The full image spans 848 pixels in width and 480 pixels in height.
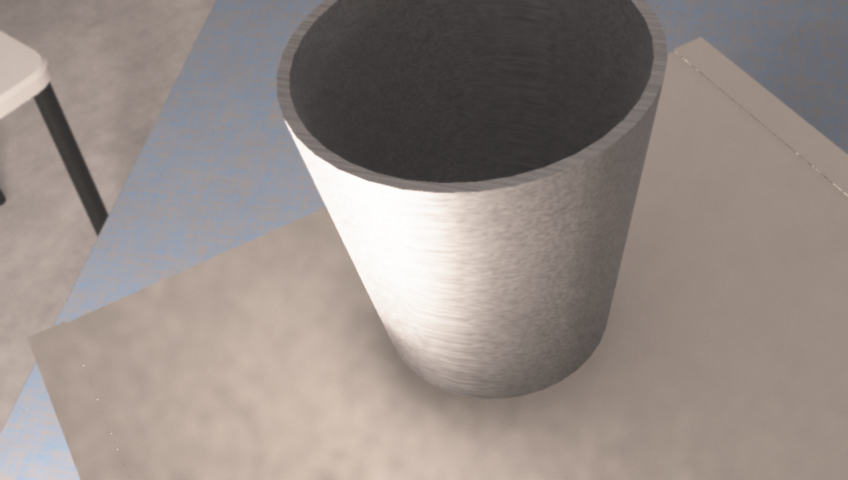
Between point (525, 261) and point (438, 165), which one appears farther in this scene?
point (438, 165)

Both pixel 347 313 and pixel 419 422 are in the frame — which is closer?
pixel 419 422

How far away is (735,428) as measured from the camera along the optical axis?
303mm

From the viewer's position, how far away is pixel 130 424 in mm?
326

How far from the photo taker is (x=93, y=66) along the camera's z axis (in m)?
2.308

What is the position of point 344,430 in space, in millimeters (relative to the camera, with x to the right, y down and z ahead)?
(-21, 51, 317)

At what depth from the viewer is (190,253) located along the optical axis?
979mm

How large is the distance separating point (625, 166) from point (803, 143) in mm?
133

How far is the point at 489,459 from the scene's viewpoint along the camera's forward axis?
305 millimetres

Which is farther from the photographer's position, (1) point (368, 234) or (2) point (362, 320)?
(2) point (362, 320)

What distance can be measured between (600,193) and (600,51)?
56mm

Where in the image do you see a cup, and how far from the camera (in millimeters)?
[477, 114], 332 millimeters

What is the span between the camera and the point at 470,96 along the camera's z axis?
32.8 centimetres

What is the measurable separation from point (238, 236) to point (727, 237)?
0.684 metres

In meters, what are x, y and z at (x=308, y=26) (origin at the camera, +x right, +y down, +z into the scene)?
(-0.028, -0.052, 0.289)

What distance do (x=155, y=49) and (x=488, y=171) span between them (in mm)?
2082

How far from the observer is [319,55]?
0.964ft

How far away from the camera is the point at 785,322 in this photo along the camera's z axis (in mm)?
324
